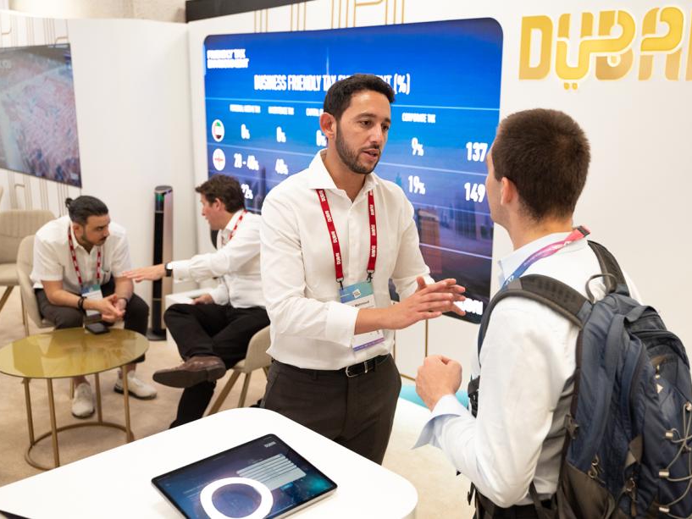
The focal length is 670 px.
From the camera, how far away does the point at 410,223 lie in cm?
230

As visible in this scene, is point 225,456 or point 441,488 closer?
point 225,456

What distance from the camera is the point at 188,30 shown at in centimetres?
523

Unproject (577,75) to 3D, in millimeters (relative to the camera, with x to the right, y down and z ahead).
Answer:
(1019, -810, 2886)

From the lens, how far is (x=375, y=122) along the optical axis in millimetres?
2030

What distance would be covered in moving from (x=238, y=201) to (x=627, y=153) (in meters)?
2.19

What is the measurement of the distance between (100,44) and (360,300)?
3.84 m

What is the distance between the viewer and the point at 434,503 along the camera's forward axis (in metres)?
3.10

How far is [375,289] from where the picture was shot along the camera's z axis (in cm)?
221

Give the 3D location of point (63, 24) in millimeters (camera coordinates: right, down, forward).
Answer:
(-2254, -1876, 5501)

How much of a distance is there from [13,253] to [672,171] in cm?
492

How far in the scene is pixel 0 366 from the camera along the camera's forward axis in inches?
129

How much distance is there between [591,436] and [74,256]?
349cm

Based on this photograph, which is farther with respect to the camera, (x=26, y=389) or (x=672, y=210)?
(x=26, y=389)

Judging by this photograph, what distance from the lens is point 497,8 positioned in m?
3.17

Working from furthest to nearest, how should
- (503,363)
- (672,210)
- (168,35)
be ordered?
(168,35) > (672,210) > (503,363)

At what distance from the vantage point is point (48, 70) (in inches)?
236

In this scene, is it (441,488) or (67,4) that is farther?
(67,4)

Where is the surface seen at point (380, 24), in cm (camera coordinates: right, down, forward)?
(20, -132, 376)

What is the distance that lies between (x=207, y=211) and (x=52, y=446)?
1498 millimetres

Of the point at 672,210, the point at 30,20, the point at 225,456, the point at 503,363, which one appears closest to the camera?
the point at 503,363

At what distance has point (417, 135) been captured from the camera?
3.71 meters

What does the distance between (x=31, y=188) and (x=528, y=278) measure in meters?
6.71
